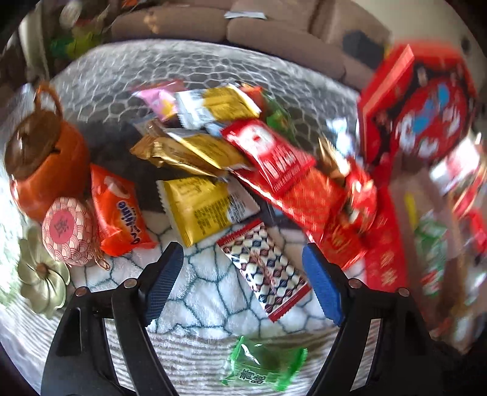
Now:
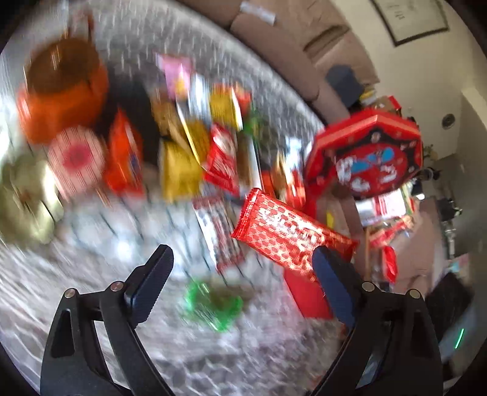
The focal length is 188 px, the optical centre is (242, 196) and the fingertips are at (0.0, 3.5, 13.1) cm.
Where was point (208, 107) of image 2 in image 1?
[208, 114]
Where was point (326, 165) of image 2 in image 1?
[383, 137]
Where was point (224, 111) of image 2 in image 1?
[230, 109]
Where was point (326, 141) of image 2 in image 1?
[371, 104]
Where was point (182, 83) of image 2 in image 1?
[168, 104]
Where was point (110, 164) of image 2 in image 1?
[98, 225]
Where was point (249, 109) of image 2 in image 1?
[262, 101]
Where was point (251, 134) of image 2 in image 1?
[280, 128]
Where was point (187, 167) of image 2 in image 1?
[199, 195]
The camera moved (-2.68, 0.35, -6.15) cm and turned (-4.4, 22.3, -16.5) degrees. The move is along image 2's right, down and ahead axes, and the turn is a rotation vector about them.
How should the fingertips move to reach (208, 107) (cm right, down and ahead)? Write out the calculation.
In image 1: (208, 114)
Lens distortion: small
Without the rotation = (208, 114) rotated by (4.4, -22.3, 16.5) degrees = (154, 64)
Shift in x = 154 - 208 = -54 px
Pixels from centre = 154 - 242 = -88 px
Depth = (focal length * move right - pixels from centre * move ahead) / shift = (188 * (-2.68) - (-88) * (-6.15)) / (-54) = (-503.84 - 541.2) / (-54) = -1045.04 / (-54) = 19.4 cm
Right of the camera ≈ -3.8 cm
Down from the camera ≈ -10.1 cm
From the fingertips = (right, down, depth) - fingertips = (-3.8, -10.1, 19.4) - (0.0, 3.5, 13.1) = (-3.8, -13.6, 6.3) cm
Between the fingers? no
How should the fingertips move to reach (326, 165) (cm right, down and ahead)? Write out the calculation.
In image 1: (383, 137)
Lens distortion: too large to triangulate
Depth by eye ≈ 31.0 cm
Right of the camera ≈ 15.0 cm
Down from the camera ≈ -5.5 cm
From the fingertips = (right, down, depth) - fingertips = (15.0, -5.5, 31.0) - (0.0, 3.5, 13.1) = (15.0, -9.0, 17.9) cm
Between the fingers? no
